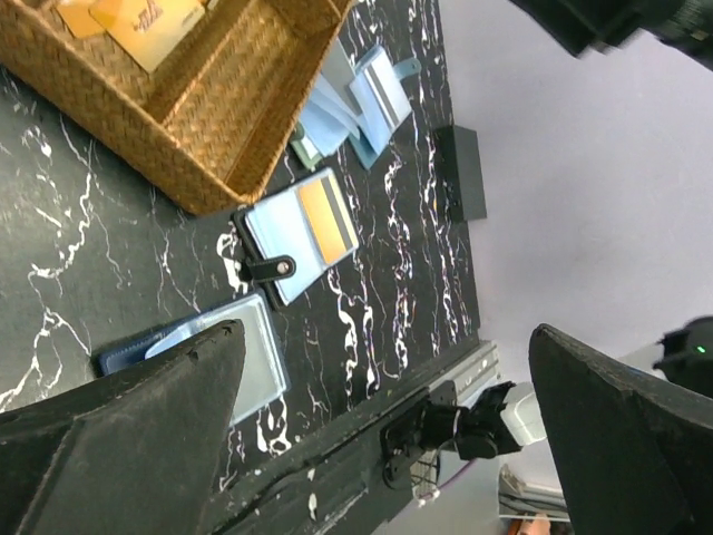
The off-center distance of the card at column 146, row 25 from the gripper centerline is 188 mm left.
